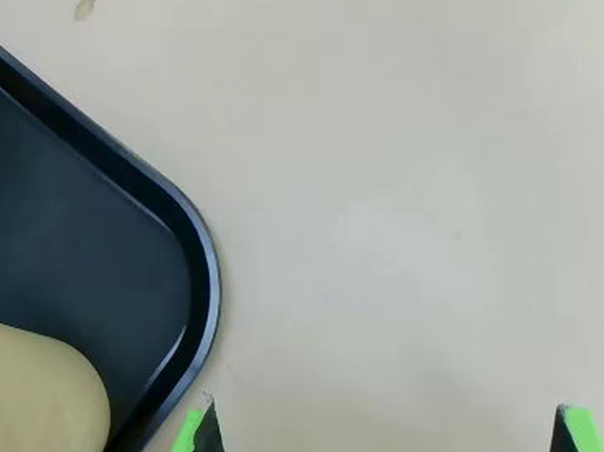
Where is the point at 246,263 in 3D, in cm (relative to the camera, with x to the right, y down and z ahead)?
(-2.4, 1.6, 25.4)

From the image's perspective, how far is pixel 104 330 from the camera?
24.4 cm

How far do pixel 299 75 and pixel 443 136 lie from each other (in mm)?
72

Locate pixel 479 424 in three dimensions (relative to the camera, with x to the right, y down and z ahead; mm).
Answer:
(76, 86, 241)

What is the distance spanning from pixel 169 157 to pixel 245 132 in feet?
0.12

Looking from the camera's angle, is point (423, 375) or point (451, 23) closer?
point (423, 375)

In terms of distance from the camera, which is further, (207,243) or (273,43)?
(273,43)

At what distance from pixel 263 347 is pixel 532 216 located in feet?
0.44

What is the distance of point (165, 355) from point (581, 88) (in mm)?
236

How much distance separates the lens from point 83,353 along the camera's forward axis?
0.794 ft

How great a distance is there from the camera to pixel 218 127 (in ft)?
0.87

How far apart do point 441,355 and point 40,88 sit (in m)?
0.22

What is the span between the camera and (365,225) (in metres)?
0.26

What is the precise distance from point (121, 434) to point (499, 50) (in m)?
0.25

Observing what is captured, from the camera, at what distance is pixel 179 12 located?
0.28 m

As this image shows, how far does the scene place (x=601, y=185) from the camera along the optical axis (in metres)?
0.26

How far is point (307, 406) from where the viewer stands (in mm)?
242

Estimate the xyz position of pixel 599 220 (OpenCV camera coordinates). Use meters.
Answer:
(0.141, -0.004, 0.260)

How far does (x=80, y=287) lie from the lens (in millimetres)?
248

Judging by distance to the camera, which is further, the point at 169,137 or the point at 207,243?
the point at 169,137

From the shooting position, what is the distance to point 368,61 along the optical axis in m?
0.27
